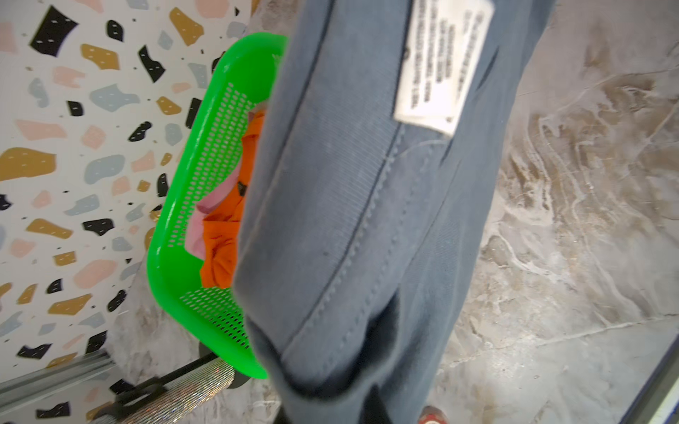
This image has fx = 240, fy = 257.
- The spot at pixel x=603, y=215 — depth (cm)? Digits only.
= 27.1
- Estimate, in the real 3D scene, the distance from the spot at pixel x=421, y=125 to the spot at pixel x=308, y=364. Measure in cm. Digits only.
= 6.9
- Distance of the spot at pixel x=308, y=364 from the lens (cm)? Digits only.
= 6.8
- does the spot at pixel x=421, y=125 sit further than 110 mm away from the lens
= No
